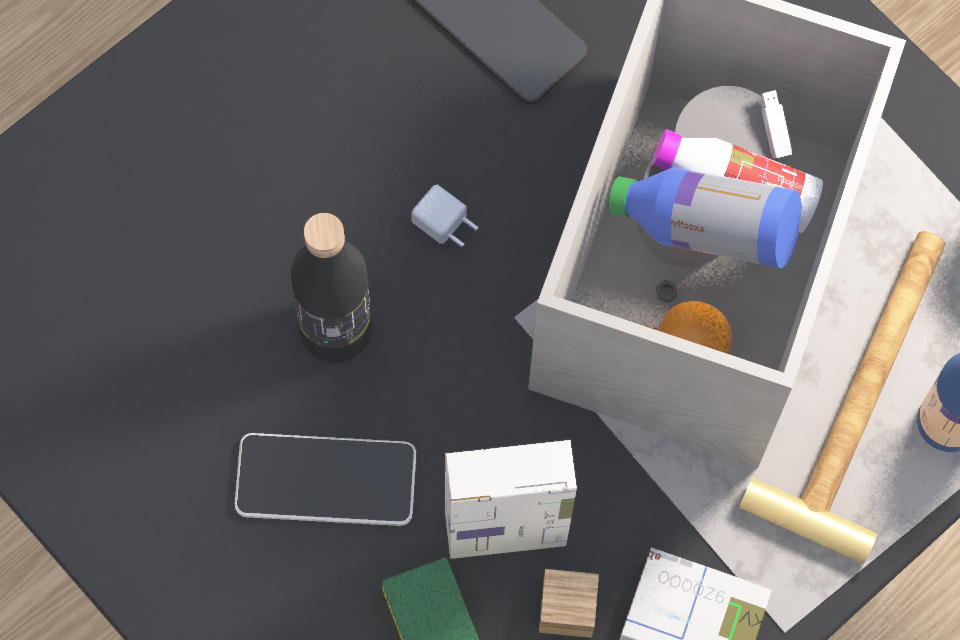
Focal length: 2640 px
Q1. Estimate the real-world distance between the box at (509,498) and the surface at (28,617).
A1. 116 cm

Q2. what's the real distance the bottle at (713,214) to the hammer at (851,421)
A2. 25 cm

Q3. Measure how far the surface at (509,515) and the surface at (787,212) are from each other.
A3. 31 cm

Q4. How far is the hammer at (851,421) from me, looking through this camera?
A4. 215 cm

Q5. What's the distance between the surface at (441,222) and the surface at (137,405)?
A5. 29 cm

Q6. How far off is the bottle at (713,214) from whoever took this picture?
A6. 202 cm

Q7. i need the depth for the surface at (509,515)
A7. 203 cm

